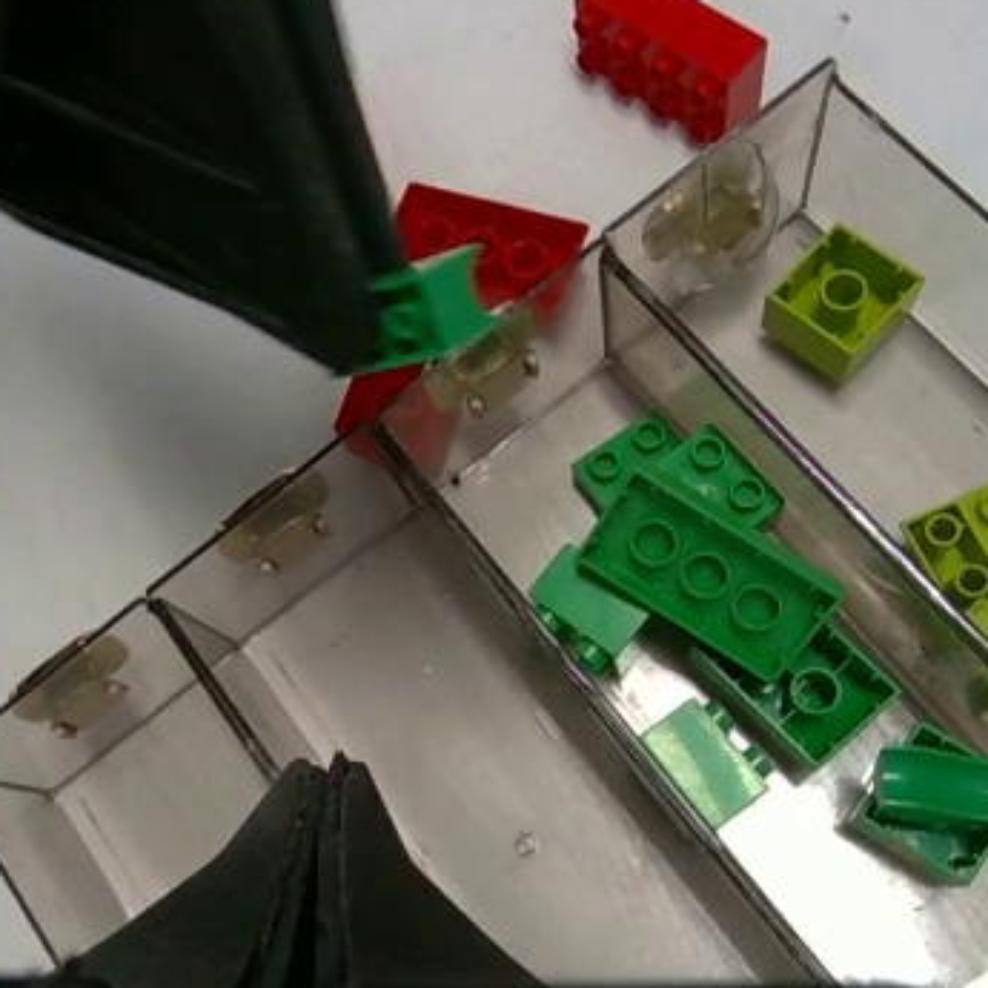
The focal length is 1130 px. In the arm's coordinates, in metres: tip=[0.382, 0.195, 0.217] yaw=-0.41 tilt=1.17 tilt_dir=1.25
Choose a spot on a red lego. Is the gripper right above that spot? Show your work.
Red lego: at (671, 52)
Spot straight below the gripper: (490, 892)
Error right in the picture: about 0.067 m
Error up in the picture: about 0.258 m
Picture right, in the arm's axes = (cos(yaw), sin(yaw)) = (cos(-0.41), sin(-0.41)) = (0.917, -0.399)
Picture up, in the arm's axes = (-sin(yaw), cos(yaw)) = (0.399, 0.917)
Move = error right * picture right + error up * picture up = 0.067 * (0.917, -0.399) + 0.258 * (0.399, 0.917) = (0.164, 0.210) m
Target = tip + move = (0.382, 0.195) + (0.164, 0.210) = (0.546, 0.405) m
Length of the move = sqrt(0.164^2 + 0.210^2) = 0.266 m
Lined up (within 0.02 m)? 0.266 >= 0.02, so no
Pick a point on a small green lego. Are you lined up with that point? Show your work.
Small green lego: at (837, 304)
Spot straight below the gripper: (490, 892)
Error right in the picture: about 0.112 m
Error up in the picture: about 0.175 m
Picture right, in the arm's axes = (cos(yaw), sin(yaw)) = (cos(-0.41), sin(-0.41)) = (0.917, -0.399)
Picture up, in the arm's axes = (-sin(yaw), cos(yaw)) = (0.399, 0.917)
Move = error right * picture right + error up * picture up = 0.112 * (0.917, -0.399) + 0.175 * (0.399, 0.917) = (0.173, 0.116) m
Target = tip + move = (0.382, 0.195) + (0.173, 0.116) = (0.555, 0.311) m
Length of the move = sqrt(0.173^2 + 0.116^2) = 0.208 m
Lined up (within 0.02 m)? 0.208 >= 0.02, so no
